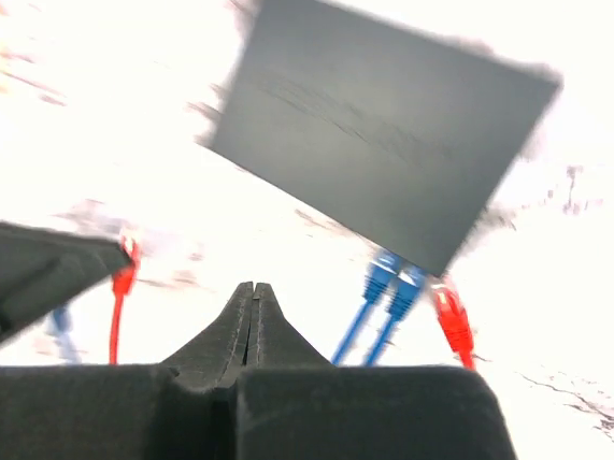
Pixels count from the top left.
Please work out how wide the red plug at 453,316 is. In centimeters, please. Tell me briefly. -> 1.4 centimetres, roughly.
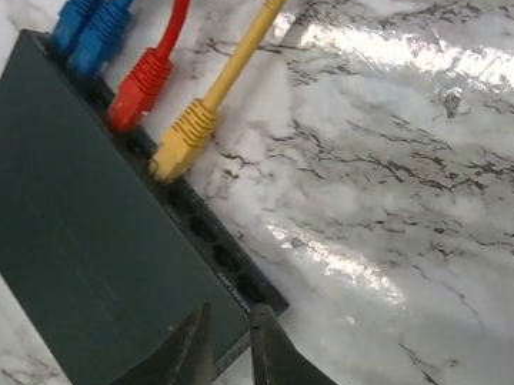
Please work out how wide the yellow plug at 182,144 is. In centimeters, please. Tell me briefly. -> 1.5 centimetres, roughly.
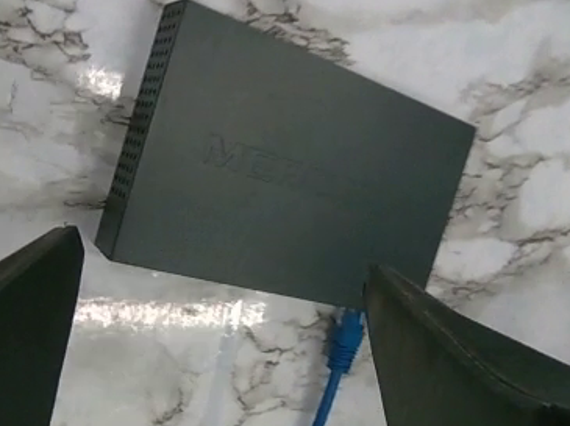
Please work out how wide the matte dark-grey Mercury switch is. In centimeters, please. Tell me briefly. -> 9.7 centimetres, roughly.
